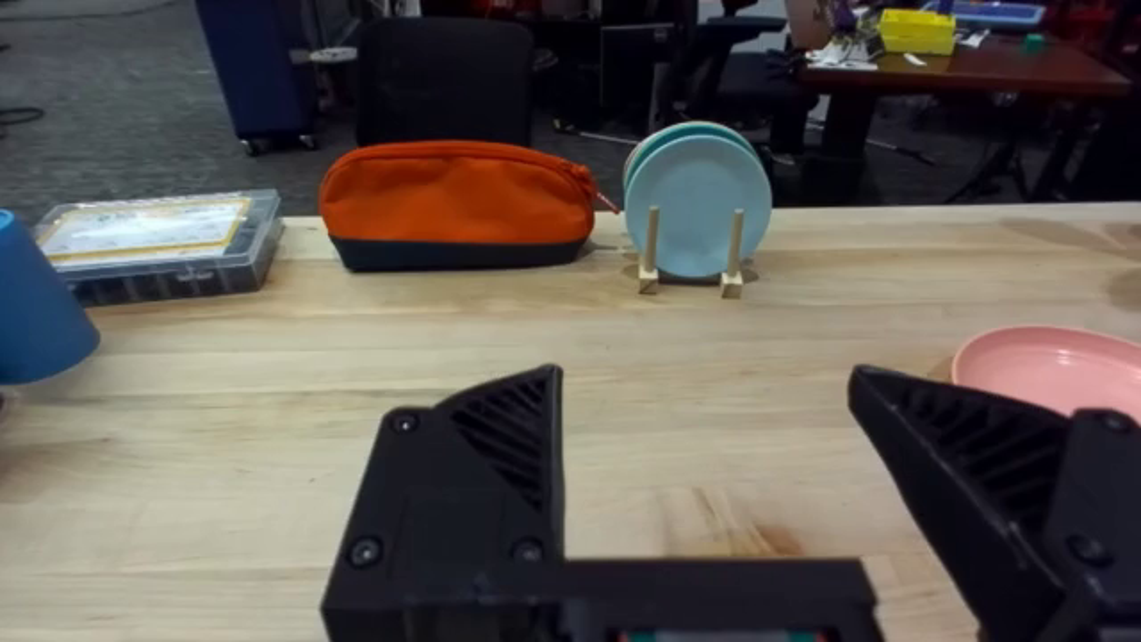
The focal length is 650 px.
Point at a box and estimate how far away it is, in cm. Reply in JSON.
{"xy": [184, 246], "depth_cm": 54.6}
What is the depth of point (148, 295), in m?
0.54
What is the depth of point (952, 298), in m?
0.53
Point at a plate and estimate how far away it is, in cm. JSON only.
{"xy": [703, 179], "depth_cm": 50.8}
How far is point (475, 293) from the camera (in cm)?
54.7
